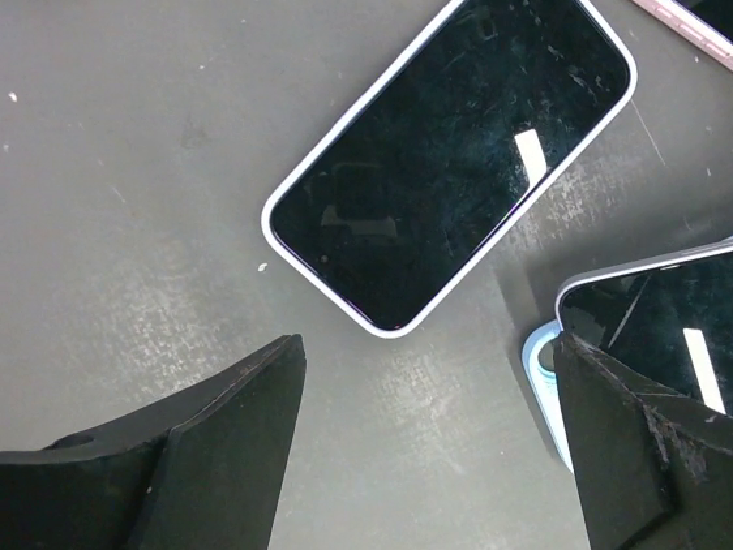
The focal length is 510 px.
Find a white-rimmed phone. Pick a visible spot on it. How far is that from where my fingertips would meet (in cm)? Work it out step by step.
Where the fingertips would meet: at (427, 348), depth ≈ 14.9 cm
White-rimmed phone: at (450, 146), depth ≈ 19.5 cm
Ahead = object depth − fingertip depth = 19.5 − 14.9 = 4.6 cm
Right of the fingertips ≈ 0.9 cm
Down from the fingertips ≈ -7.1 cm
Total distance = √(ahead² + right² + down²) = √(4.6² + 0.9² + (-7.1)²) = 8.5 cm
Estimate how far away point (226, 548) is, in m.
0.09
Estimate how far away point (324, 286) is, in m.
0.20
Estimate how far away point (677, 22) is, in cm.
20.3
